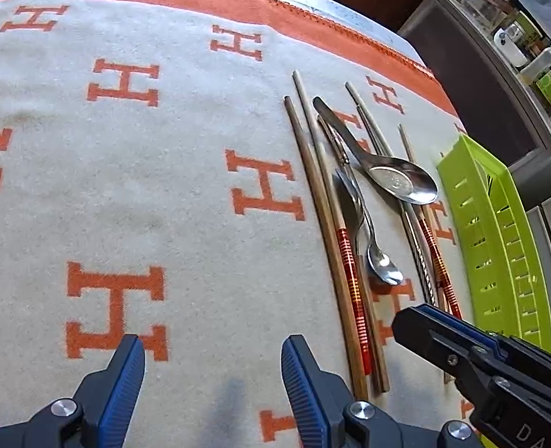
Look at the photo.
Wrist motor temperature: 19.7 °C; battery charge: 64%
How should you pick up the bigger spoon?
Grip it by the handle and lift it gently so the utensils beneath it don't roll away.
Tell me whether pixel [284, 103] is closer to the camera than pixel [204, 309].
no
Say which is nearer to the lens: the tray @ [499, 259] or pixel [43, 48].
pixel [43, 48]
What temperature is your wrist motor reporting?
19.7 °C
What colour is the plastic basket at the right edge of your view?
Green
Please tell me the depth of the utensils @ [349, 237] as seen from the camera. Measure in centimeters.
21.8
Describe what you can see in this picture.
Chopsticks and metal spoons lie together on a pale cloth with a reddish-orange pattern, beside a green plastic basket, with dark gripper parts at the bottom of the view.
